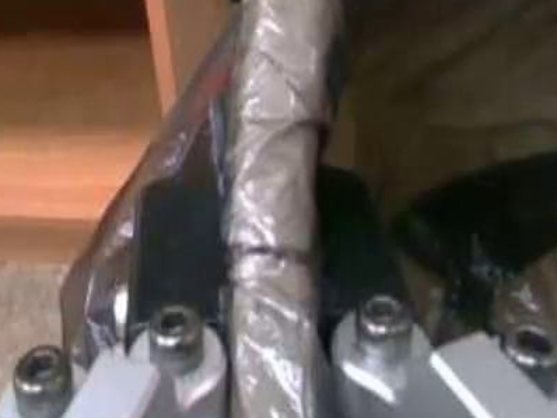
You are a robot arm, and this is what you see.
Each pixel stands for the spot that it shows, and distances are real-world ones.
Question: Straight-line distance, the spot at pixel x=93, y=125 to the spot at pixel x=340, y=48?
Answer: 22 inches

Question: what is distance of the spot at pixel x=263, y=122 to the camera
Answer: 4 inches

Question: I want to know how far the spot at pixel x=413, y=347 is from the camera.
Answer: 4 inches

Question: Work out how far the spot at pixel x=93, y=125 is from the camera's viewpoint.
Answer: 25 inches

